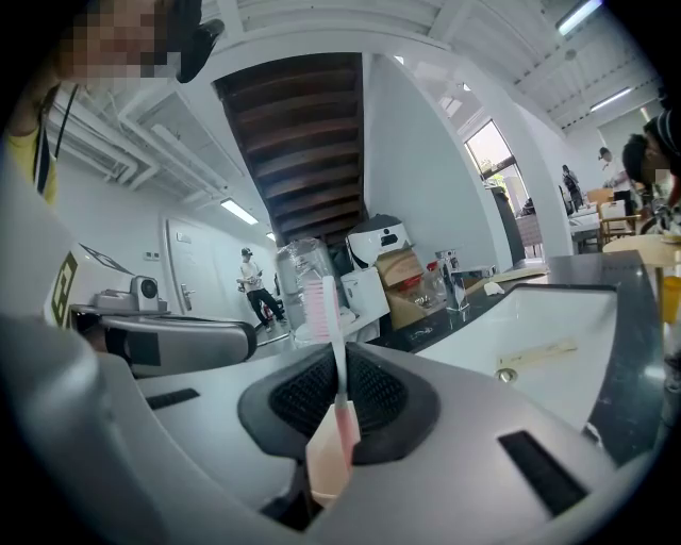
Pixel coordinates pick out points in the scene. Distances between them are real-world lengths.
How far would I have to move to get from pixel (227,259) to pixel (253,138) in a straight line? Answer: 2.40 meters.
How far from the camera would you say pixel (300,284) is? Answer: 1.40 meters.
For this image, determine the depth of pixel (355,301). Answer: 1.15 meters.
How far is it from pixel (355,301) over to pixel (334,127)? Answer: 1.70 meters.
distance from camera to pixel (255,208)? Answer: 3.17 meters.
